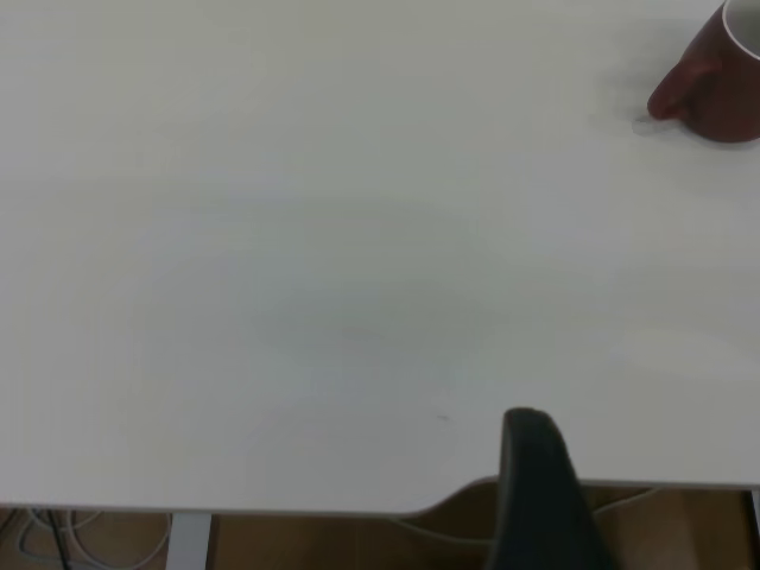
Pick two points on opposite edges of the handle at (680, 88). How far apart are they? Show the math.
True size ≈ 5.9 cm
Edges: (657, 119), (703, 60)
Apparent size = √((703 - 657)² + (119 - 60)²) = 75 px
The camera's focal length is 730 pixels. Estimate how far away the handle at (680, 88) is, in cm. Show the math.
Distance from the camera = focal length · true size / apparent size = 730 · 5.9 / 75 = 57.4 cm
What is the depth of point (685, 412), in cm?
49.4
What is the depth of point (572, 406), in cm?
49.0
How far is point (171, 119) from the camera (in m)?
0.57
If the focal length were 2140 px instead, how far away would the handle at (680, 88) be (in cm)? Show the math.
Distance from the camera = focal length · true size / apparent size = 2140 · 5.9 / 75 = 168.3 cm
